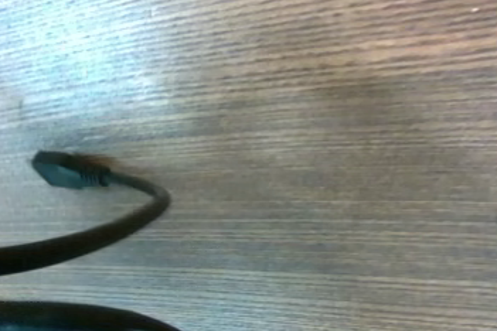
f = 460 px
Tell me the width of the black plug near (71, 171) in the real world. -> ~0.7 inches.
